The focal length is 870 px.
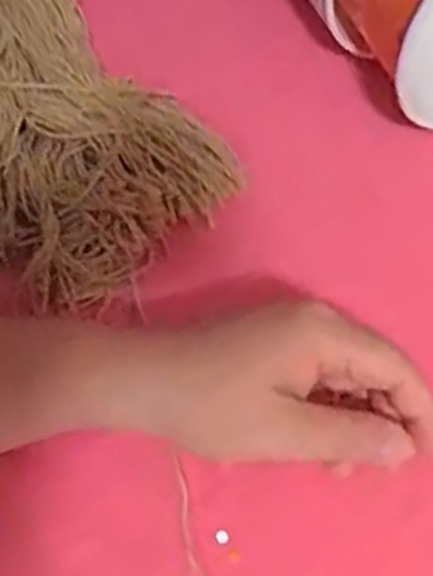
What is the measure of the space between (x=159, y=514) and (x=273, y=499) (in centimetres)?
5.0

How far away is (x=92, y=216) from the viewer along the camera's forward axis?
0.393m

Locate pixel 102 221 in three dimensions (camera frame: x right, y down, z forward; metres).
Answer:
(-0.052, -0.031, 0.394)

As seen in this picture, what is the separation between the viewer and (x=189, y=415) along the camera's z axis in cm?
32.9

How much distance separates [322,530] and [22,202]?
0.199 metres

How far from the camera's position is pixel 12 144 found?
41.0 cm

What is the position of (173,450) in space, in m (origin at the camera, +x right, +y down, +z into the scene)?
(-0.019, 0.069, 0.373)

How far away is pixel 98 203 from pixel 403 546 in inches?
7.93

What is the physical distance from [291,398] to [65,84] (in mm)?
206

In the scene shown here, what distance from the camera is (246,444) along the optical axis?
33.1 cm

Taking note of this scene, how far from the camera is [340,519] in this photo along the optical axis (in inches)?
15.10

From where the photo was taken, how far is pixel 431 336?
1.446 ft

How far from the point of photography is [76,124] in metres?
0.415

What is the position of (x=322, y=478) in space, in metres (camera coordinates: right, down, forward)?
(0.046, 0.084, 0.389)

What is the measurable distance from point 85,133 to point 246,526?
19.5 cm

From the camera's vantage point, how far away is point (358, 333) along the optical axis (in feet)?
1.124

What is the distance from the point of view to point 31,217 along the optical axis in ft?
1.319

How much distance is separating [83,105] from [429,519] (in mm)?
252
